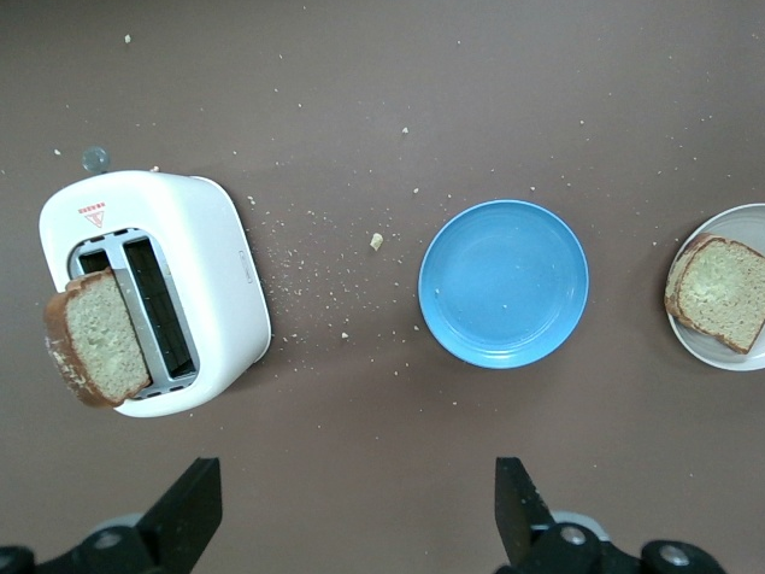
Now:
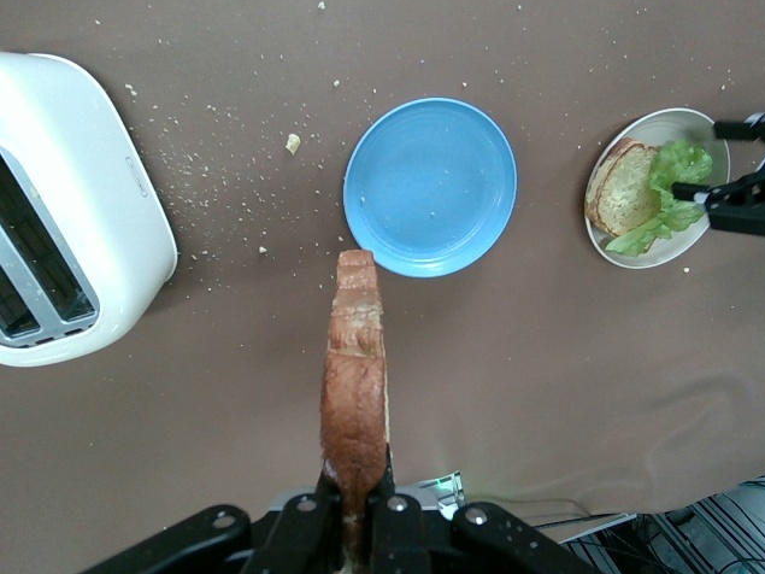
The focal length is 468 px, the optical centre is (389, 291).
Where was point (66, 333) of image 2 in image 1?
[171, 389]
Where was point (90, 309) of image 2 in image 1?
[193, 370]
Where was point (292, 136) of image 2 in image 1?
[376, 235]
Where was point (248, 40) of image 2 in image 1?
[344, 159]
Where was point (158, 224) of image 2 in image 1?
[257, 307]
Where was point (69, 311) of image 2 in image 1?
[177, 372]
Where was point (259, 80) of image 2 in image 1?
[351, 190]
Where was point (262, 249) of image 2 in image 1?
[344, 334]
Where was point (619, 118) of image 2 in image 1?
[696, 216]
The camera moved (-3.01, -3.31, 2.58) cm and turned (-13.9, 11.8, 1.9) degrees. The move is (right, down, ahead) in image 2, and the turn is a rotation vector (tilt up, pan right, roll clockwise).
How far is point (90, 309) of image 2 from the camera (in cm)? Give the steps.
In image 1: (193, 370)
Lens distortion: small
Without the rotation = (193, 370) rotated by (13.9, -11.8, -1.9) degrees = (72, 267)
Disparity in y = 267 − 309 = -42 px
Pixels from centre = 267 − 291 = -24 px
Depth = (focal length × move down − pixels from centre × move ahead) ÷ disparity = (468 × (-3.31) − (-24) × 2.58) ÷ (-42) = (-1549.08 − (-61.92)) ÷ (-42) = -1487.16 ÷ (-42) = 35.4 cm
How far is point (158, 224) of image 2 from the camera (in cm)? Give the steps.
In image 1: (257, 307)
Lens distortion: small
Without the rotation = (257, 307) rotated by (13.9, -11.8, -1.9) degrees = (139, 195)
Disparity in y = 195 − 224 = -29 px
Pixels from centre = 195 − 291 = -96 px
Depth = (focal length × move down − pixels from centre × move ahead) ÷ disparity = (468 × (-3.31) − (-96) × 2.58) ÷ (-29) = (-1549.08 − (-247.68)) ÷ (-29) = -1301.4 ÷ (-29) = 44.9 cm
